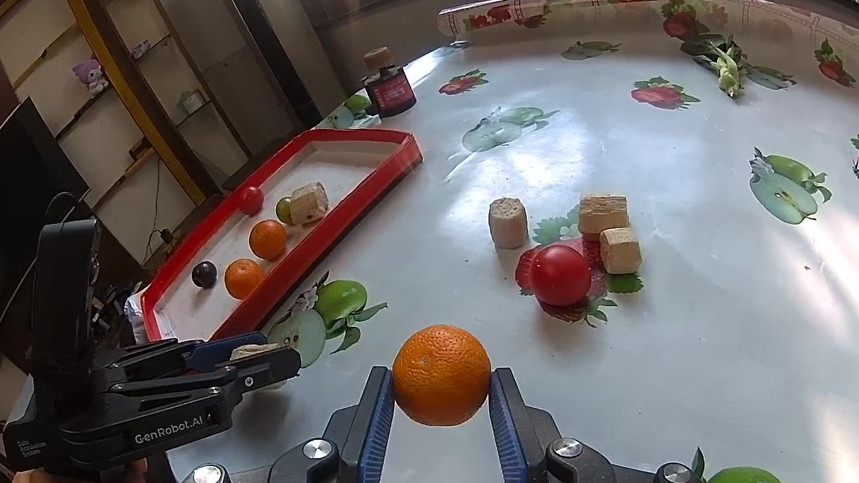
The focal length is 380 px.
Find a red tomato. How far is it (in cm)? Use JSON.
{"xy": [558, 272], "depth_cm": 18.1}
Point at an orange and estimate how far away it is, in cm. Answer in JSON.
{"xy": [440, 368], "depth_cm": 11.3}
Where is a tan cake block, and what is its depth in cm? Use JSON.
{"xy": [619, 245], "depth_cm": 18.0}
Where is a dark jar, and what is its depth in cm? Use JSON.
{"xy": [386, 86], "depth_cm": 43.5}
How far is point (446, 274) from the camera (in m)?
0.239
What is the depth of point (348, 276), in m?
0.271
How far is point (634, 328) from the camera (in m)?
0.170
